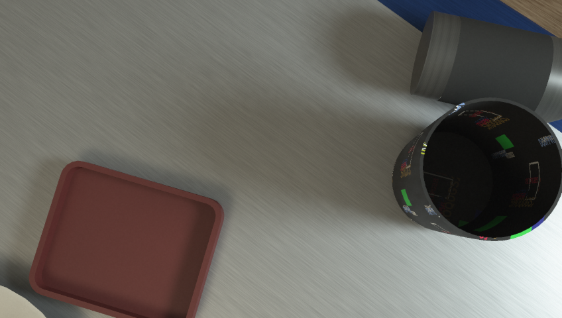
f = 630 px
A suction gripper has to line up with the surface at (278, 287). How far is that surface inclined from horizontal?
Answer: 0°
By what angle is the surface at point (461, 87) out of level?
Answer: 50°
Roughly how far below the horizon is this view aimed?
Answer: 85°
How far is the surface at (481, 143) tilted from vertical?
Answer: 2°
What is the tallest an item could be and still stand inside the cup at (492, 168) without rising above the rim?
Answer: 9.9 cm
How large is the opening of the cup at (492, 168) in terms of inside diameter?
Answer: 6.2 cm
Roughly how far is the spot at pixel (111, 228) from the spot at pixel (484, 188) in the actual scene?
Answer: 22.8 cm
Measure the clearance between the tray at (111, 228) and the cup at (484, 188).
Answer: 10.4 cm
